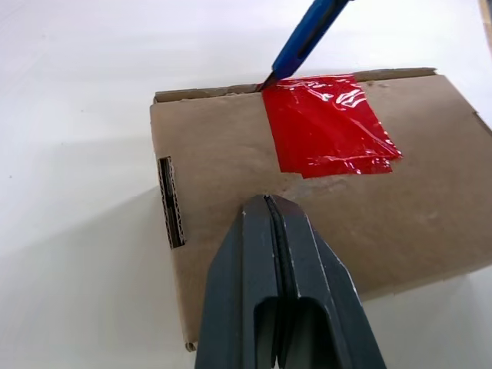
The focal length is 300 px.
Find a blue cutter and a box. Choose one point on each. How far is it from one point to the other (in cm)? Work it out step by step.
Blue cutter: at (324, 11), depth ≈ 10.4 cm
Box: at (409, 227), depth ≈ 10.3 cm
Offset across the image ≈ 8.0 cm
Depth offset = 10.4 − 10.3 = 0.1 cm
Straight-line distance = √(offset across the image² + depth offset²) = √(8.0² + 0.1²) = 8.0 cm
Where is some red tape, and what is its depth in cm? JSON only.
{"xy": [327, 130], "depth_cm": 12.1}
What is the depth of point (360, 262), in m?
0.096
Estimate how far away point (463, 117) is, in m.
0.134
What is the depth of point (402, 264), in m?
0.096
